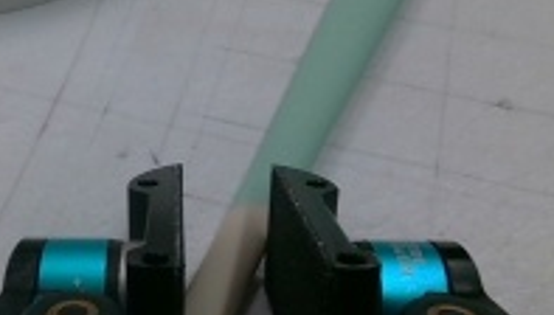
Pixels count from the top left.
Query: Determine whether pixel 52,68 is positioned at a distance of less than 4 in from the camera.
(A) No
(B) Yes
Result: A
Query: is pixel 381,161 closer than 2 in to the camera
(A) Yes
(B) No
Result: B
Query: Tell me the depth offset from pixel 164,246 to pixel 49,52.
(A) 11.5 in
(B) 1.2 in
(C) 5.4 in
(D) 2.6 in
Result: D
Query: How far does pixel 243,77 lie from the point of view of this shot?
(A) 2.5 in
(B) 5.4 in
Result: B
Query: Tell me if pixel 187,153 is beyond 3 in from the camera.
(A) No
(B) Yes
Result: B
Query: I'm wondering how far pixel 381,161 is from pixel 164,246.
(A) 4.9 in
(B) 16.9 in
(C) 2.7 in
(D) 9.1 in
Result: C
